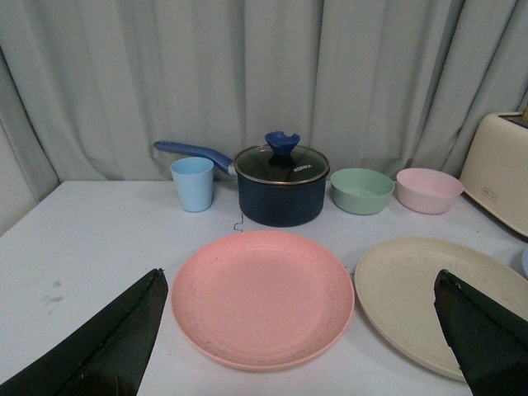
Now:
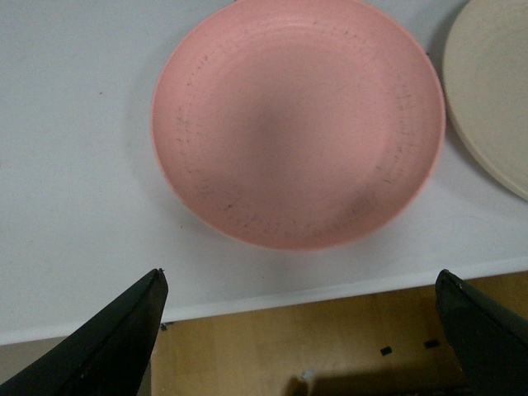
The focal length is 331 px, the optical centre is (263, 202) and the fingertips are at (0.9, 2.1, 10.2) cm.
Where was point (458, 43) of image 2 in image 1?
[368, 269]
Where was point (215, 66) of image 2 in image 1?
[221, 263]
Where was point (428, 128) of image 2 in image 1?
[346, 309]
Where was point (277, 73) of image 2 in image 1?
[258, 272]
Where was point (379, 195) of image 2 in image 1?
[312, 348]
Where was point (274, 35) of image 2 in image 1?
[259, 253]
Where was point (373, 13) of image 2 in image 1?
[318, 248]
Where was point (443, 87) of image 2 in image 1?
[359, 290]
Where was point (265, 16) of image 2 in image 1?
[256, 242]
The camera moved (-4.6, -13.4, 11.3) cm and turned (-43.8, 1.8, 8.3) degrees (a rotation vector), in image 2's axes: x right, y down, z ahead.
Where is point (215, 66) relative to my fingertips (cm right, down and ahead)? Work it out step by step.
Match in image 1: (221, 263)
Lens distortion: small
Without the rotation = (221, 263) rotated by (43.8, -1.8, -8.3) degrees = (191, -7)
Parallax in y = -7 - 66 = -73 px
Pixels from centre = -7 - 202 = -209 px
Depth = (focal length × move down - pixels from centre × move ahead) / parallax = (331 × (-13.4) - (-209) × 11.3) / (-73) = (-4435.4 - (-2361.7)) / (-73) = -2073.7 / (-73) = 28.4 cm
Right of the camera = (x - centre x) × depth / focal length = (215 - 263) × 28.4 / 331 = -4.1 cm
Down from the camera = (y - centre y) × depth / focal length = (66 - 202) × 28.4 / 331 = -11.7 cm
Offset = (right, down, depth) - fingertips = (-4.1, -11.7, 28.4) - (0.9, 2.1, 10.2) = (-5.0, -13.8, 18.2) cm
If I closed now, would that point be between the fingertips? no
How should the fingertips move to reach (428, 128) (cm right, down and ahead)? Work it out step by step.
Match in image 1: (346, 309)
Lens distortion: small
Without the rotation = (346, 309) rotated by (43.8, -1.8, -8.3) degrees = (335, 28)
Parallax in y = 28 - 128 = -100 px
Pixels from centre = 28 - 202 = -174 px
Depth = (focal length × move down - pixels from centre × move ahead) / parallax = (331 × (-13.4) - (-174) × 11.3) / (-100) = (-4435.4 - (-1966.2)) / (-100) = -2469.2 / (-100) = 24.7 cm
Right of the camera = (x - centre x) × depth / focal length = (428 - 263) × 24.7 / 331 = 12.3 cm
Down from the camera = (y - centre y) × depth / focal length = (128 - 202) × 24.7 / 331 = -5.5 cm
Offset = (right, down, depth) - fingertips = (12.3, -5.5, 24.7) - (0.9, 2.1, 10.2) = (11.4, -7.6, 14.5) cm
If I closed now, would that point be between the fingertips? no
